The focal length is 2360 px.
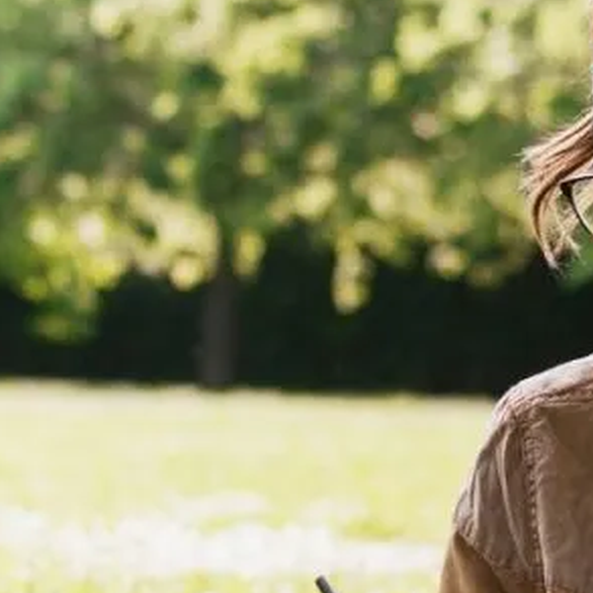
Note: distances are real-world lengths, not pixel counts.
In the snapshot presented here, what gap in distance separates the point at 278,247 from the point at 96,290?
2766 mm

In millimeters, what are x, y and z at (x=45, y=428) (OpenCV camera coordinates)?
(-1909, 1000, 17995)

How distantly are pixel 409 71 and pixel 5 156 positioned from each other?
217 inches

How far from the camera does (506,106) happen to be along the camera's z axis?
88.9ft

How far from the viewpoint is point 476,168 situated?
1087 inches

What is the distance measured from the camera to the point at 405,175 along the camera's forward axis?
29202 mm

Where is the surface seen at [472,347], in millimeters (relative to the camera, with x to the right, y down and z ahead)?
(2216, 636, 29744)

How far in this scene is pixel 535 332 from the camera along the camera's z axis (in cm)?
2965

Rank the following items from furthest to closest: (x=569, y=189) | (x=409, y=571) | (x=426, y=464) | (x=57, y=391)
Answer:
(x=57, y=391) → (x=426, y=464) → (x=409, y=571) → (x=569, y=189)

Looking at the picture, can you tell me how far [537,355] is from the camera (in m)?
29.8

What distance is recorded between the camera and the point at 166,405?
907 inches

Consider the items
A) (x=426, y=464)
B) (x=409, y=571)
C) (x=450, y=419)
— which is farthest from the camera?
(x=450, y=419)

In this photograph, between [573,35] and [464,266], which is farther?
[464,266]

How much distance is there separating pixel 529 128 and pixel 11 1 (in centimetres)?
704

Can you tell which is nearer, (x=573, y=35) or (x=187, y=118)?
(x=573, y=35)

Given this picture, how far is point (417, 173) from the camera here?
29013mm

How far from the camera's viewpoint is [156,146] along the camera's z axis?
99.4 feet

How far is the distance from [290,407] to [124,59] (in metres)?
8.64

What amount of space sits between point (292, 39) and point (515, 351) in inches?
187

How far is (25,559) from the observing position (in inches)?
340

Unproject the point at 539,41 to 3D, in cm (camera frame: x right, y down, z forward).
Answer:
(267, -279, 2618)

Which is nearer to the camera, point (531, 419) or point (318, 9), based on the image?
point (531, 419)

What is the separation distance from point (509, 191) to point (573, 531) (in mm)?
24859
